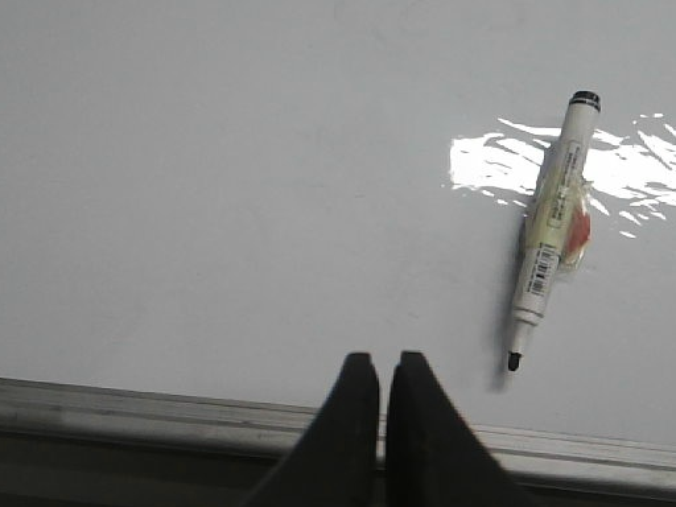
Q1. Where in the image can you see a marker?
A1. (552, 234)

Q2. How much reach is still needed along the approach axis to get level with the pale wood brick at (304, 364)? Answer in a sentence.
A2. I can't tell, because I don't see any pale wood brick.

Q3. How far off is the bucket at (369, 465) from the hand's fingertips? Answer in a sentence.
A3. I can't spot any bucket.

